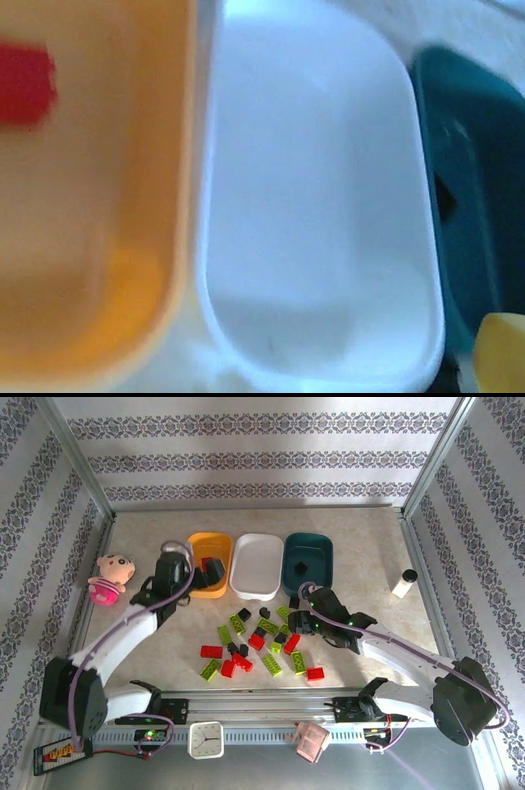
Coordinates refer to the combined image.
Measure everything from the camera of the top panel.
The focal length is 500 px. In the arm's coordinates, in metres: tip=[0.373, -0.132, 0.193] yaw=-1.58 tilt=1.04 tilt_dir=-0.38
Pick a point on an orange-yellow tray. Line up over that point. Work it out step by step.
Orange-yellow tray: at (176, 164)
Going straight down, the gripper lands at: (57, 371)
Error right in the image ≈ 0.041 m
Error up in the image ≈ 0.093 m
Image right, in the arm's axes = (cos(yaw), sin(yaw)) = (cos(-1.58), sin(-1.58)) = (-0.009, -1.000)
Image up, in the arm's axes = (-sin(yaw), cos(yaw)) = (1.000, -0.009)
Move = error right × image right + error up × image up = 0.041 × (-0.009, -1.000) + 0.093 × (1.000, -0.009) = (0.093, -0.042) m
Target = tip + move = (0.373, -0.132) + (0.093, -0.042) = (0.466, -0.174) m
Length of the move = √(0.093² + (-0.042)²) = 0.102 m
Lined up to begin with (within 0.02 m)? 0.102 ≥ 0.02, so no
